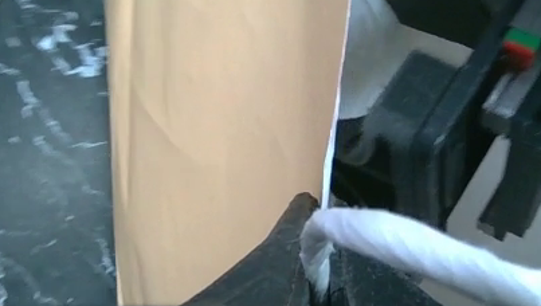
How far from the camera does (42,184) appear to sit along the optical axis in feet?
1.247

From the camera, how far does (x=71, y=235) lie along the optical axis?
38.0cm

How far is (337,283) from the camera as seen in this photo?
91 mm

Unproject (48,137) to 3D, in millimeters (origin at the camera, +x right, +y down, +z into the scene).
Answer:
(-139, -10, 384)

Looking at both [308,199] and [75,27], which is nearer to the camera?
[308,199]

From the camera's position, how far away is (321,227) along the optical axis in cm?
11.1

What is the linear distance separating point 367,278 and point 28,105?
341mm

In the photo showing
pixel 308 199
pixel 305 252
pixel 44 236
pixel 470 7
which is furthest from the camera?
pixel 44 236

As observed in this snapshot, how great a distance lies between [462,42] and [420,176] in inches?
5.38

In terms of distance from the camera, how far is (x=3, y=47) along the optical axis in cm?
38.4

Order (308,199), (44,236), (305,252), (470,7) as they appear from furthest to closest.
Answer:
(44,236) → (470,7) → (308,199) → (305,252)

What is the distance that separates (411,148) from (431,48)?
0.519 ft

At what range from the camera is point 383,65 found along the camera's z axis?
255 millimetres

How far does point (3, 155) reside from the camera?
37.6cm

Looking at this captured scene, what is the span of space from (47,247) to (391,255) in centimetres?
32.3

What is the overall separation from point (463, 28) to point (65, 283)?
28.5 cm

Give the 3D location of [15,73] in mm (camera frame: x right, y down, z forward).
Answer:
(-160, -51, 384)

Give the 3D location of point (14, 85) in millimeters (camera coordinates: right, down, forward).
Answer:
(-161, -43, 383)

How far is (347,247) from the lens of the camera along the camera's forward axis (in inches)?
4.16

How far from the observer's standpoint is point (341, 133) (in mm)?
168

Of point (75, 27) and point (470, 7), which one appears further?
point (75, 27)

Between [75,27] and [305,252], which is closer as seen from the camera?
[305,252]

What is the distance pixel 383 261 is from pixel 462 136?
37 millimetres
